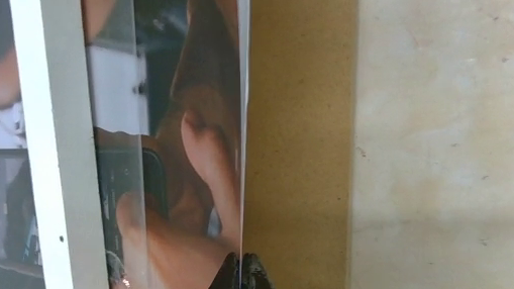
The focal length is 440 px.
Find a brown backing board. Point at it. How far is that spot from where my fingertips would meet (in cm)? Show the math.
Where the fingertips would meet: at (243, 265), depth ≈ 14.9 cm
Brown backing board: at (304, 116), depth ≈ 15.1 cm
Forward = object depth - fingertip depth = 15.1 - 14.9 = 0.2 cm
Right of the fingertips ≈ 2.1 cm
Down from the fingertips ≈ -5.1 cm
Straight-line distance = √(forward² + right² + down²) = √(0.2² + 2.1² + (-5.1)²) = 5.5 cm
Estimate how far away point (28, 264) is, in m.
0.24
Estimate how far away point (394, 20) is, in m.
0.14
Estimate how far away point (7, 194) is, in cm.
24.1
